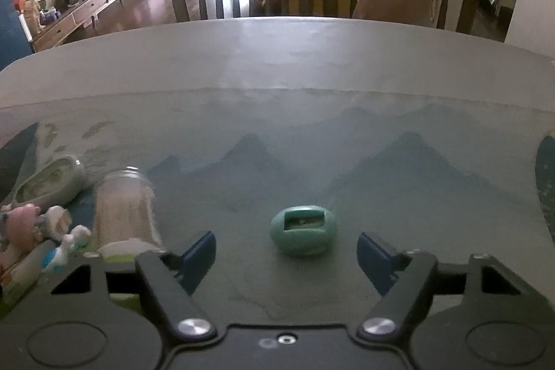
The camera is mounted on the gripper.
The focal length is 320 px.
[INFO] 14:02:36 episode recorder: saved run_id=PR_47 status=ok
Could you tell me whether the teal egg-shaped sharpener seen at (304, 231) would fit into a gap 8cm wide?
Yes
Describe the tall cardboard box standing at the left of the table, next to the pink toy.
The container next to the pink toy is a clear jar, not a cardboard box.
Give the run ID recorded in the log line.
PR_47
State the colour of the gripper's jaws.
The gripper's jaws are black or dark grey.
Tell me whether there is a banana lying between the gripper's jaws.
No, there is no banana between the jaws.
